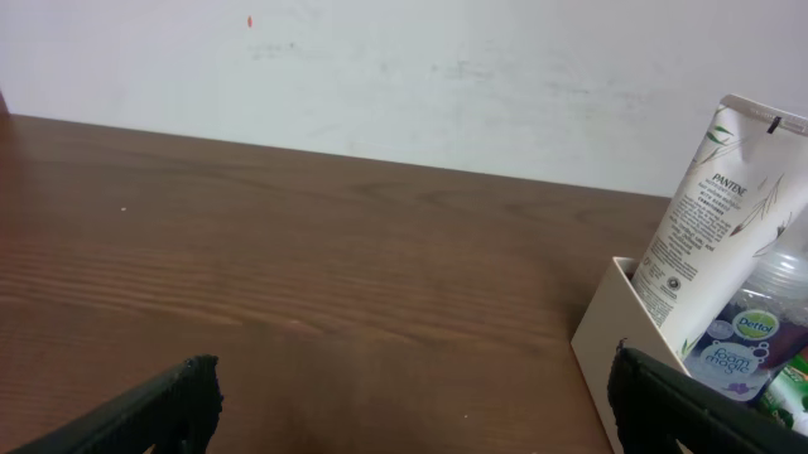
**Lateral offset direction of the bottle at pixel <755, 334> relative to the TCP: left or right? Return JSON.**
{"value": "right"}

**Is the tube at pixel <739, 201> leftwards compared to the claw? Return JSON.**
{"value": false}

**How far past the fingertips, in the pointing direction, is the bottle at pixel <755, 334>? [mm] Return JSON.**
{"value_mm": 136}

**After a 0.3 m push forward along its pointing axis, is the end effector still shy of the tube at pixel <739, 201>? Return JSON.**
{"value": false}

